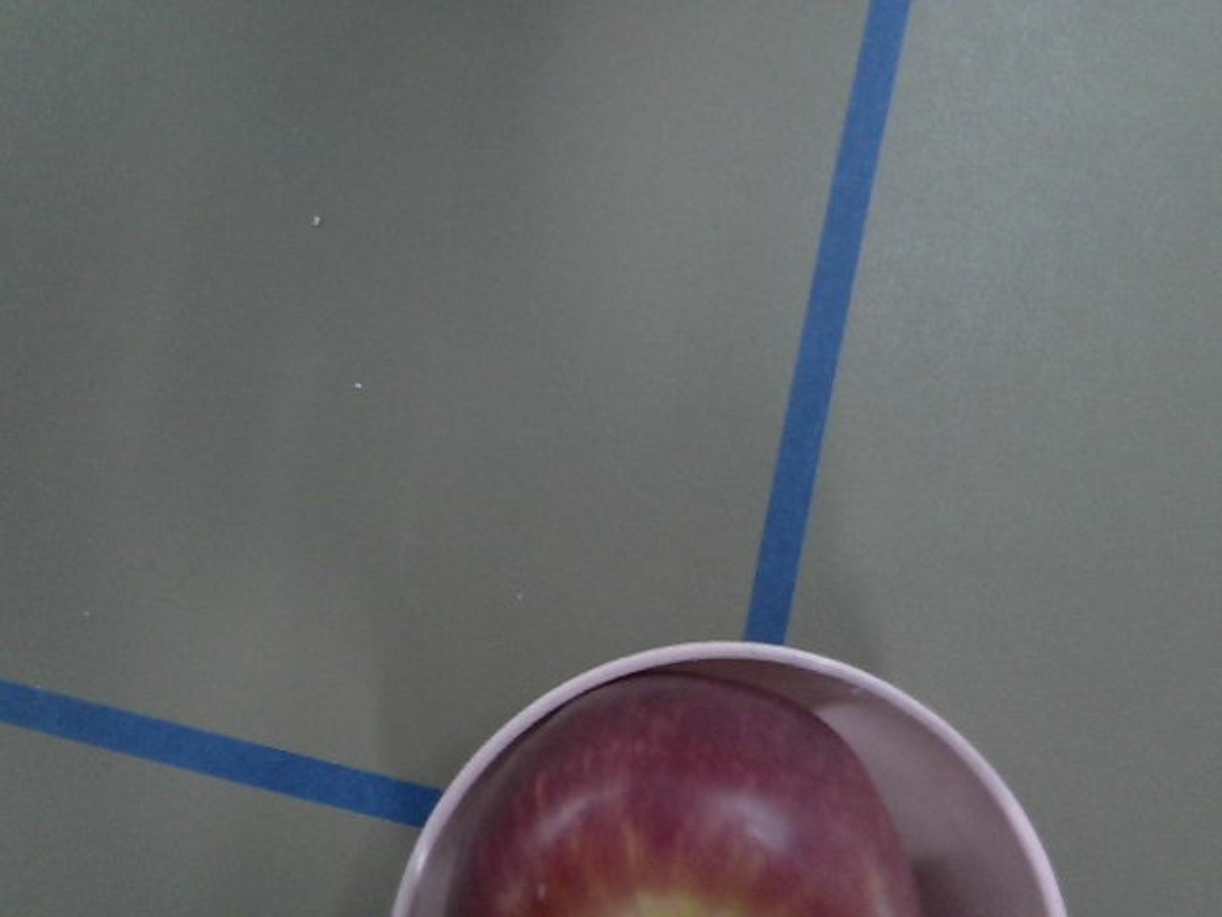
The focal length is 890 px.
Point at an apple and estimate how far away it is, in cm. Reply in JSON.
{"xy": [673, 793], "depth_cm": 14.8}
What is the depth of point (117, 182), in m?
0.233
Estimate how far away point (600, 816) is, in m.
0.148
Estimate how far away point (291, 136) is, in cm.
23.3
